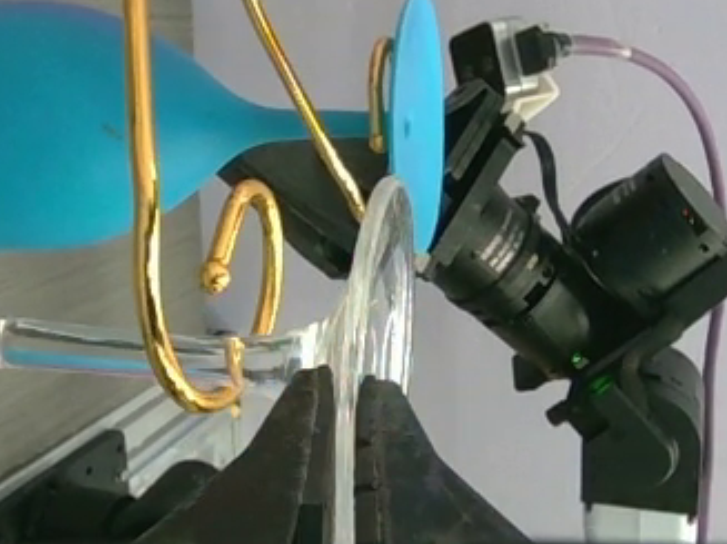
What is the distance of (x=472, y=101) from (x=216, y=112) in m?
0.178

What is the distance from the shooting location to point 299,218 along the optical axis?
428 millimetres

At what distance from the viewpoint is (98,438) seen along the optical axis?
0.719 m

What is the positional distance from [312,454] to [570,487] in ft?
2.628

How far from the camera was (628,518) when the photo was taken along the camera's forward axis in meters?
0.488

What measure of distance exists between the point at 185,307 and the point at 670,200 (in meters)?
0.515

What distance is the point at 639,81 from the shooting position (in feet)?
2.525

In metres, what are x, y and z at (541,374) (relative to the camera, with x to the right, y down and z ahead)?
(0.094, 0.055, 0.514)

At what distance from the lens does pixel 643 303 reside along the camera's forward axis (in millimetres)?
463

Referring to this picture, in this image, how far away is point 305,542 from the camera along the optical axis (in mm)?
82

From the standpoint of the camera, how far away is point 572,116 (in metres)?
0.795

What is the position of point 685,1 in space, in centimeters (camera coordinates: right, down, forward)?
(25.0, -21.0, 74.3)

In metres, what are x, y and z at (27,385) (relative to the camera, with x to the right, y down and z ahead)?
(-0.228, 0.077, 0.649)

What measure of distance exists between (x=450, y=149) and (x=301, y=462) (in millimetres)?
343

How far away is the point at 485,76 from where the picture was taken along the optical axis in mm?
478

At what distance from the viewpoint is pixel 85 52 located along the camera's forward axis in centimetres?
28.4

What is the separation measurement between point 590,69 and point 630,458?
400 mm
